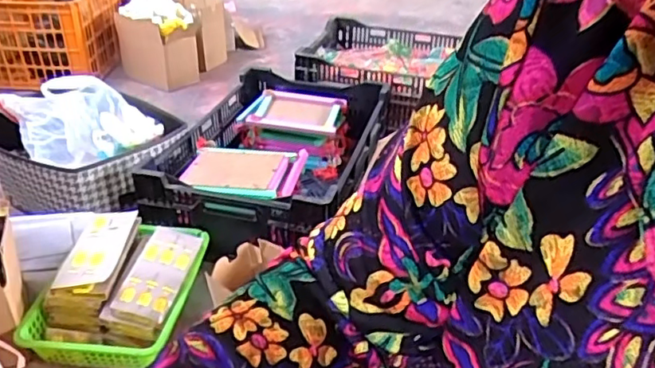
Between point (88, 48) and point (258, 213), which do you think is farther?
point (88, 48)

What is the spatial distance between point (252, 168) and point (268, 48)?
1278 millimetres

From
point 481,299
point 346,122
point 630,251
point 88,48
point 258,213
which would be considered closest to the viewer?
point 630,251

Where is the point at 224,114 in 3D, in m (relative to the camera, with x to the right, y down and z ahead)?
(-0.265, -0.179, 1.503)

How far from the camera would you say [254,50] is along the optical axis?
233.9 centimetres

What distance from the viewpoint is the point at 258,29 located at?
2.62 m

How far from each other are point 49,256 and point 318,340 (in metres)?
1.04

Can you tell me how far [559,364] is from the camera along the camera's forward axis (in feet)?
0.75

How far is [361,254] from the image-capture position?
12.25 inches

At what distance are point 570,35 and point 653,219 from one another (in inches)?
3.75

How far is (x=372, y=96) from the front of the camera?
153.0cm

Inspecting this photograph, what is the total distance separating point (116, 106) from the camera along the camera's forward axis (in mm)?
1437

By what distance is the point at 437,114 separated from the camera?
27.6 centimetres

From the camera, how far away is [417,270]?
293 millimetres

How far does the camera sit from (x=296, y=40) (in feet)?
8.40

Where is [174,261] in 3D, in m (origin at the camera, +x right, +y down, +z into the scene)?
(-0.273, 0.138, 1.044)

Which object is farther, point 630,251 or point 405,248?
point 405,248

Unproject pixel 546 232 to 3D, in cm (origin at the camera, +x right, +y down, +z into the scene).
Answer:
(8.7, 1.9, 23.2)

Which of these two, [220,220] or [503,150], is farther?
[220,220]

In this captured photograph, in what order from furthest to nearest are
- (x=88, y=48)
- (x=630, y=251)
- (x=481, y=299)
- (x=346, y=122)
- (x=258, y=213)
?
1. (x=88, y=48)
2. (x=346, y=122)
3. (x=258, y=213)
4. (x=481, y=299)
5. (x=630, y=251)

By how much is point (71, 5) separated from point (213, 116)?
0.82 m

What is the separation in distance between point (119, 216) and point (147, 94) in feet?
3.39

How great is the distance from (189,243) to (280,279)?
2.606 feet
